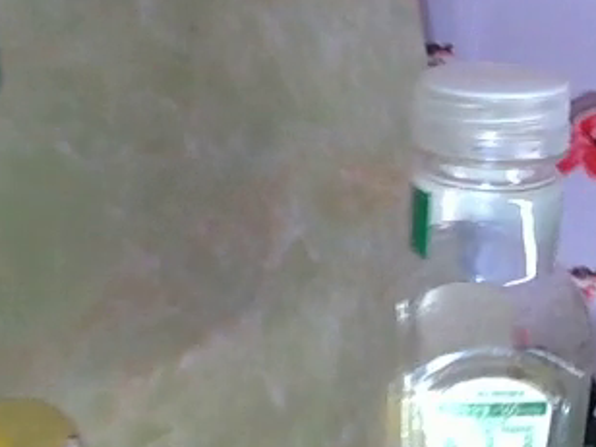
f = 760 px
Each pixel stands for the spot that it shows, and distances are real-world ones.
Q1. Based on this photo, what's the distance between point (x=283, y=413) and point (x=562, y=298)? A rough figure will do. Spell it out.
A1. Twenty-four centimetres.

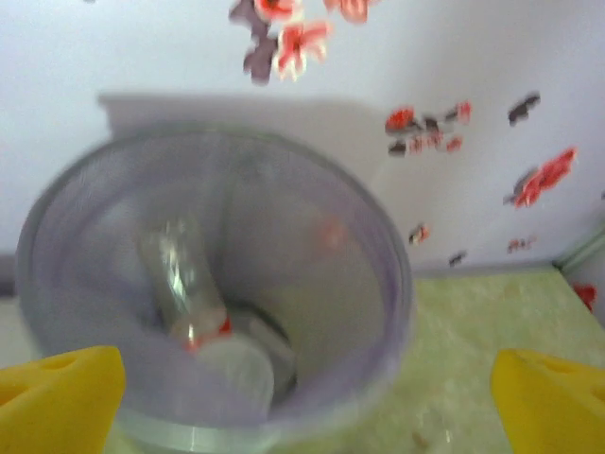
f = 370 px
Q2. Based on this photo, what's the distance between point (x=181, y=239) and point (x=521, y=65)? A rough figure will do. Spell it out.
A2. Forty centimetres.

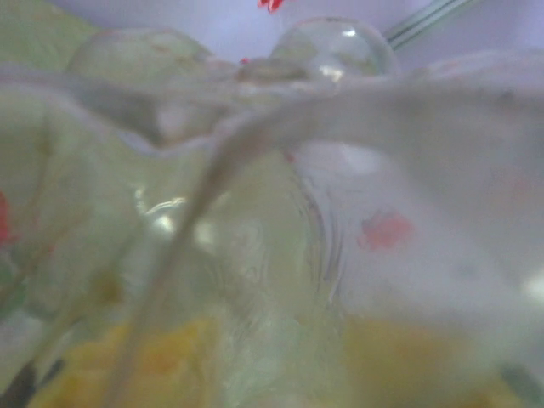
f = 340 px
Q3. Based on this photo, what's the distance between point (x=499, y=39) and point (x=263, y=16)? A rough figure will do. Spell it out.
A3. Forty-three centimetres.

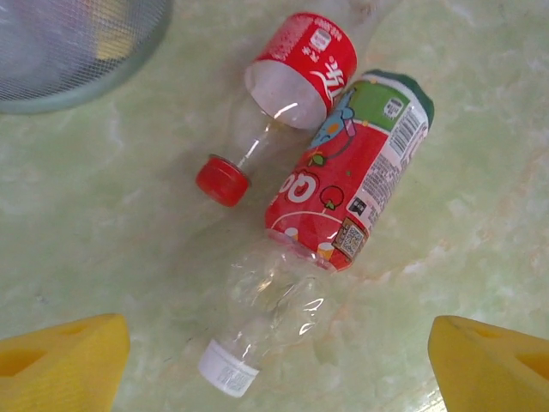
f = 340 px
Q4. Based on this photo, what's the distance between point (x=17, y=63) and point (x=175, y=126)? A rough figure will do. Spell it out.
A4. Ten centimetres.

